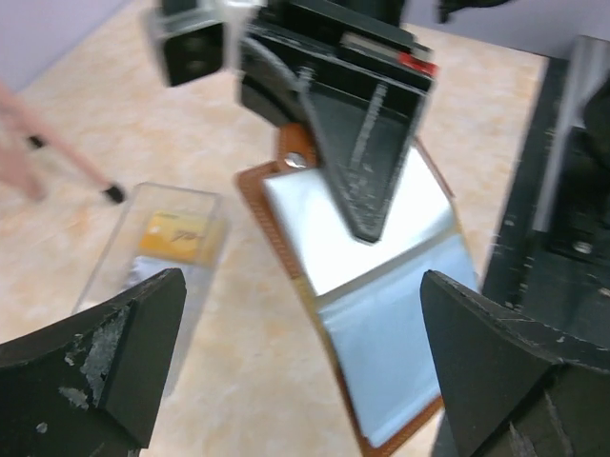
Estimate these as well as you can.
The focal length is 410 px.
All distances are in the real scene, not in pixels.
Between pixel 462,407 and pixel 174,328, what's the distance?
0.091 m
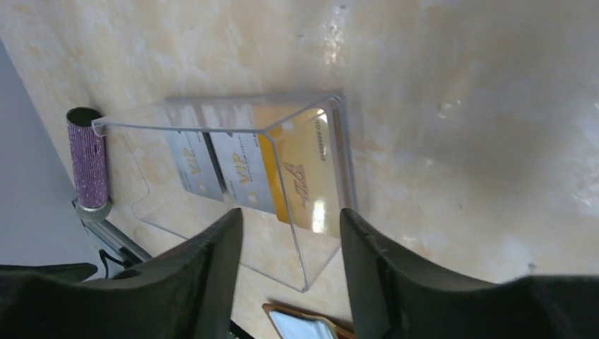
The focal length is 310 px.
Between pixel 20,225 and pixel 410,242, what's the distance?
0.809 m
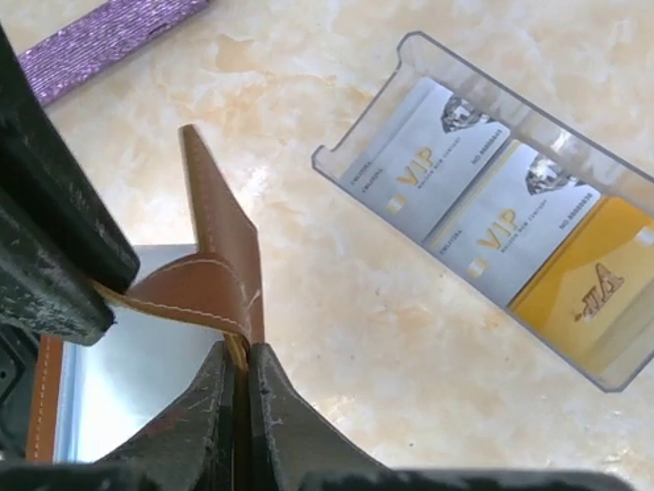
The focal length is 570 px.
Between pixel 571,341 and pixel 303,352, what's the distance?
0.161 m
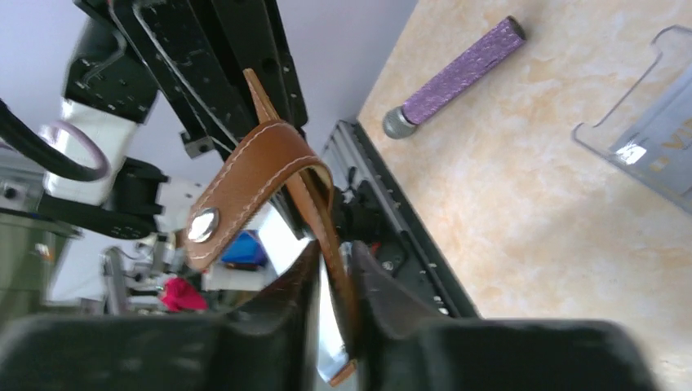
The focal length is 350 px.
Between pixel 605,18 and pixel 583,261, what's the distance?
0.240 m
